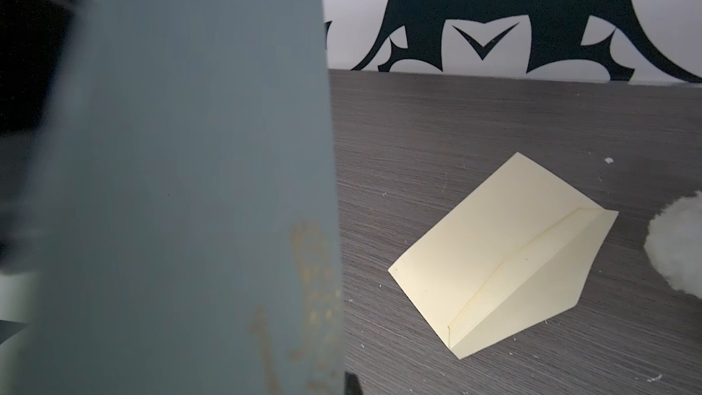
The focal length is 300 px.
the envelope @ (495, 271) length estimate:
21.7 cm.
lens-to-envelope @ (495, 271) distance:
33.5 cm.
